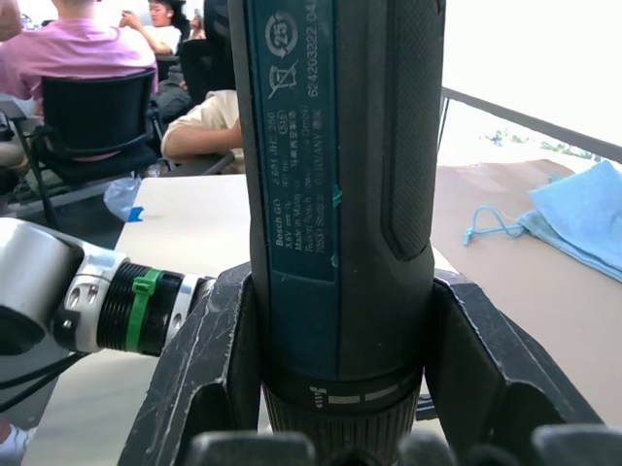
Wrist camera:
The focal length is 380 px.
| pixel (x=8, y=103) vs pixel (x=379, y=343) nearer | pixel (x=379, y=343) |
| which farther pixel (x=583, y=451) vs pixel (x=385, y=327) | pixel (x=385, y=327) |
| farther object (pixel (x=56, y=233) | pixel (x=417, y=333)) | pixel (x=56, y=233) |
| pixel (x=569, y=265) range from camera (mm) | 446 |
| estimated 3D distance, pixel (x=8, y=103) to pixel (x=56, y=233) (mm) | 1351 |
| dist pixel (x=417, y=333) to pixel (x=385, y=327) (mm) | 10 |
